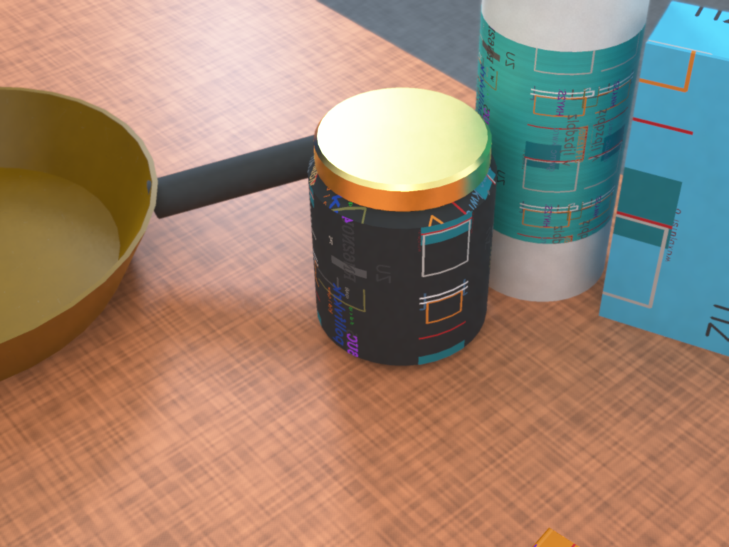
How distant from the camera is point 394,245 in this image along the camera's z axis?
48.5 cm

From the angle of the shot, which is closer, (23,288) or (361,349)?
(361,349)

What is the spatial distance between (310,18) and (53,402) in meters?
0.396

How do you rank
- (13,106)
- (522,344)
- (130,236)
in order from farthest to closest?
(13,106) > (130,236) > (522,344)

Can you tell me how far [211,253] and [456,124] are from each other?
0.585ft

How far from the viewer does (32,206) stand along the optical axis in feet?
2.102

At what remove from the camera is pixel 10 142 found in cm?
66.8

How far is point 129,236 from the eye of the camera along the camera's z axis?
1.959 feet

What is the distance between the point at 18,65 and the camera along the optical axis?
0.769 m

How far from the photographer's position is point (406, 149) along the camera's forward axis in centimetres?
48.9

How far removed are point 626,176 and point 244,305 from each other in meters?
0.209

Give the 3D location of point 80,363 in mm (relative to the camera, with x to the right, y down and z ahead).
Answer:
(-143, 45, 550)

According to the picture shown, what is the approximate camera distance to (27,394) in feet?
1.756

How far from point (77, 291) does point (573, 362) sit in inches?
10.37

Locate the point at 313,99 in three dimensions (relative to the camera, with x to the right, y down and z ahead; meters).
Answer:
(-0.034, -0.117, 0.730)

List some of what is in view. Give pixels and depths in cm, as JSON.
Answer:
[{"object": "jar", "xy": [402, 224], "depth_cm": 47.9}]

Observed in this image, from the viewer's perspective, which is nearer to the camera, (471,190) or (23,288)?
(471,190)

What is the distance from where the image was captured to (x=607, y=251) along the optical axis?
608 mm
